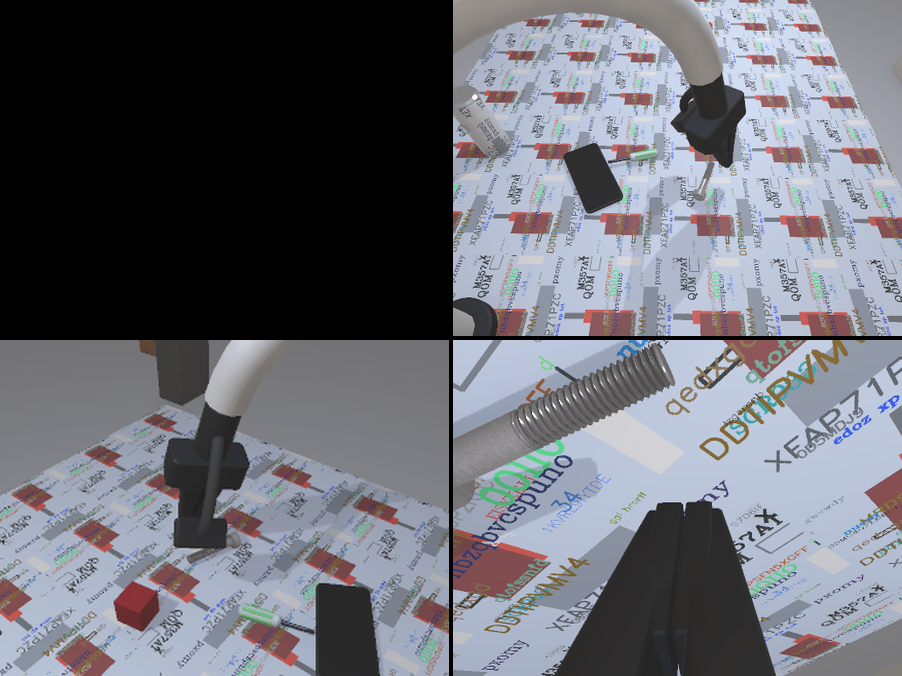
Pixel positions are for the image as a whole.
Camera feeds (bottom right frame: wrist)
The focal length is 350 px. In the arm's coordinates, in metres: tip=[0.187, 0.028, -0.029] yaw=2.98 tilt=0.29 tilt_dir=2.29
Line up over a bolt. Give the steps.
Bolt: pixel (556, 417)
Spot straight below the gripper: (666, 431)
Gap right in the picture ~ -0.027 m
Gap up in the picture ~ 0.023 m
Picture right, in the arm's axes = (cos(yaw), sin(yaw)) = (cos(2.98), sin(2.98)) = (-0.987, 0.161)
Picture up, in the arm's axes = (-sin(yaw), cos(yaw)) = (-0.161, -0.987)
Move = gap right * picture right + gap up * picture up = -0.027 * (-0.987, 0.161) + 0.023 * (-0.161, -0.987) = (0.023, -0.027) m
New position = tip + move = (0.187, 0.028) + (0.023, -0.027) = (0.210, 0.001) m
Distance to move = sqrt(0.023**2 + (-0.027)**2) = 0.035 m
Already lined up (within 0.02 m)? 0.035 >= 0.02, so no
